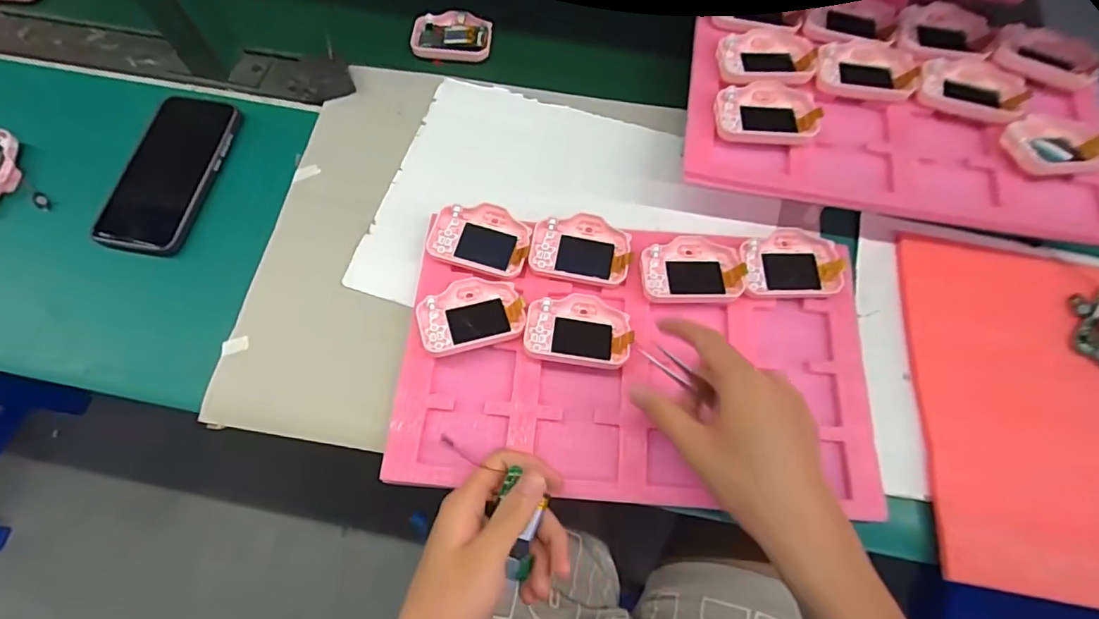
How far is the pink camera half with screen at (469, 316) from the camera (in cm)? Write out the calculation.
Opposite edges: (418, 330), (525, 303)
Physical size across the view ~ 9.2 cm
Size in the image = sqrt((525 - 418)**2 + (330 - 303)**2) = 110 px
Focal length ~ 530 px
Depth = focal length * physical size / size in the image = 530 * 9.2 / 110 = 44.3 cm
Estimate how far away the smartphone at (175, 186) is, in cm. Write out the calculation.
Opposite edges: (206, 100), (129, 251)
Physical size across the view ~ 15.9 cm
Size in the image = sqrt((206 - 129)**2 + (251 - 100)**2) = 169 px
Depth = focal length * physical size / size in the image = 530 * 15.9 / 169 = 49.9 cm
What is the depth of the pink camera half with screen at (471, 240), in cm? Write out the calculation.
Opposite edges: (431, 221), (528, 250)
Physical size across the view ~ 8.9 cm
Size in the image = sqrt((528 - 431)**2 + (250 - 221)**2) = 101 px
Depth = focal length * physical size / size in the image = 530 * 8.9 / 101 = 46.7 cm
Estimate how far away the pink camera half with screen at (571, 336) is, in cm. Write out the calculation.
Opposite edges: (526, 323), (633, 338)
Physical size across the view ~ 8.9 cm
Size in the image = sqrt((633 - 526)**2 + (338 - 323)**2) = 108 px
Depth = focal length * physical size / size in the image = 530 * 8.9 / 108 = 43.7 cm
